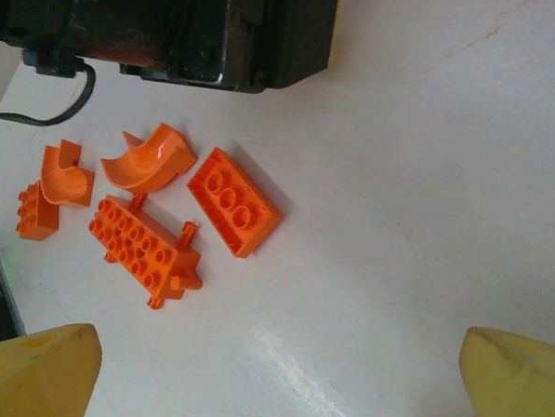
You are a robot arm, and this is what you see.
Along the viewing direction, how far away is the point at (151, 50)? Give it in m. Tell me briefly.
The camera is separated from the point at (151, 50) by 0.135 meters.
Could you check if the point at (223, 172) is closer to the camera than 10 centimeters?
nope
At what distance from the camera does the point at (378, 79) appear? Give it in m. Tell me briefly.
From the viewpoint of this photo, the point at (378, 79) is 0.186 meters away.
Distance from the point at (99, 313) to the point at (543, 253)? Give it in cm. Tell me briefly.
Measured in 3D, the distance from the point at (543, 253) to the point at (99, 313) is 27.4 centimeters.
